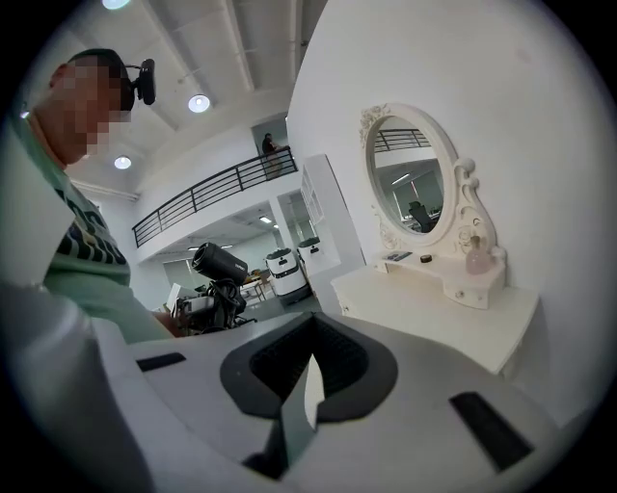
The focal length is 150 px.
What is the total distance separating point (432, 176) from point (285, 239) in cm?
317.2

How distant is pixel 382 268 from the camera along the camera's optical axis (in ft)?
2.721

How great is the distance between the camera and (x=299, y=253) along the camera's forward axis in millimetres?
3068

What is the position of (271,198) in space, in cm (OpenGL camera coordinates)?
(-97.2, 105.3, -335.6)

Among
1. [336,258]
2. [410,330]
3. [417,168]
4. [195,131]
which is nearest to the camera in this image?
[410,330]

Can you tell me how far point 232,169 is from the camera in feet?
10.985

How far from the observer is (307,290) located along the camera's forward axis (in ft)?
9.066

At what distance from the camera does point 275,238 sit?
5.859m

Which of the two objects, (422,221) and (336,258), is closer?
(422,221)

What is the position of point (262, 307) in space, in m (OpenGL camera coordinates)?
(-1.117, -1.491, -3.058)

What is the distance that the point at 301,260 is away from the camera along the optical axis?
118.66 inches

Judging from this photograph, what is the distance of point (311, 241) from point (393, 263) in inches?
86.95

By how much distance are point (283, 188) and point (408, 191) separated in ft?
10.349

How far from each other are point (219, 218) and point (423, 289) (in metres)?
4.106

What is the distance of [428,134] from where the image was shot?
343 millimetres

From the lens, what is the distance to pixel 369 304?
586 millimetres

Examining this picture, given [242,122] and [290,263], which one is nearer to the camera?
[290,263]

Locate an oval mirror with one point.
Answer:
[414, 182]
